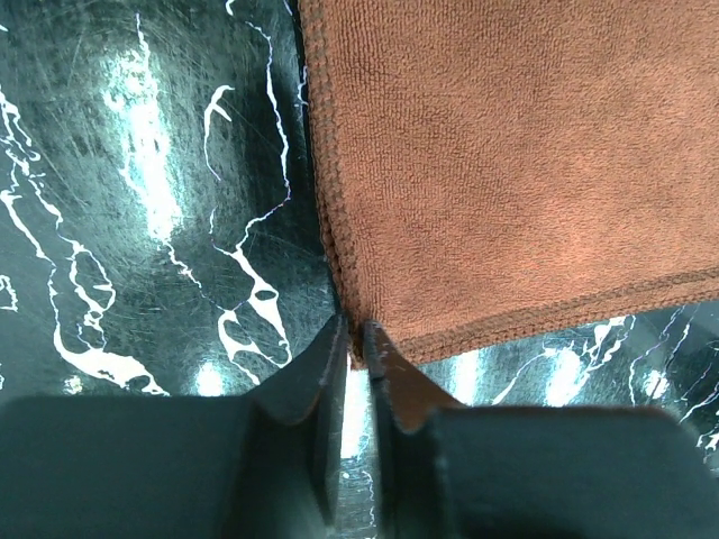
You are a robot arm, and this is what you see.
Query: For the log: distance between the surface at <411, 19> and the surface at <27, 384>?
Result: roughly 17.8 centimeters
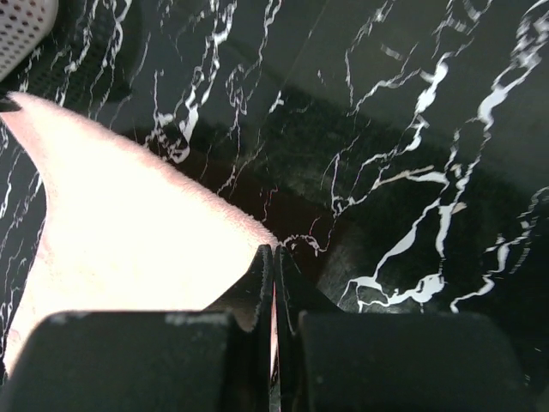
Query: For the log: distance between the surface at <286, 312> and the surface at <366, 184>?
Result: roughly 14.9 centimeters
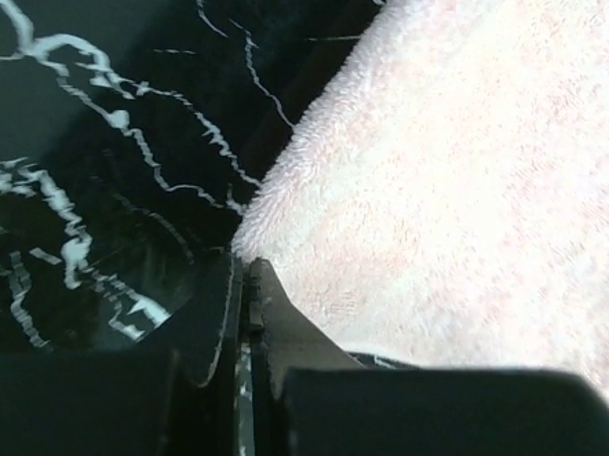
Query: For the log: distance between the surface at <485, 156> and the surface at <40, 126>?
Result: roughly 16.4 centimeters
